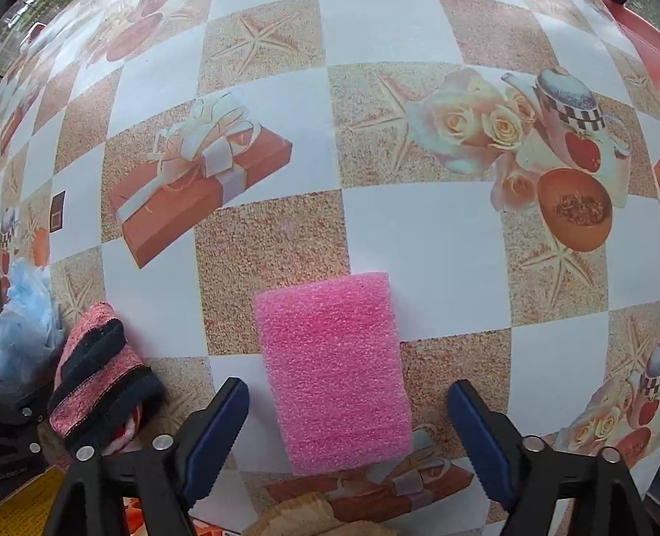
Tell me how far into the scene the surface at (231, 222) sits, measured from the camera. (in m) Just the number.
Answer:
0.121
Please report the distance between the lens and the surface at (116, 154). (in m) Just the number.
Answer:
0.129
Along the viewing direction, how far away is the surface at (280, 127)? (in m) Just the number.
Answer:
0.119
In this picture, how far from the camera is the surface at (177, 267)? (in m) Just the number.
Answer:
0.124
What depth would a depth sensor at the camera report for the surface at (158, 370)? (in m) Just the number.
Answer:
0.125
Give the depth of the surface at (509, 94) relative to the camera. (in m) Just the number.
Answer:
0.108
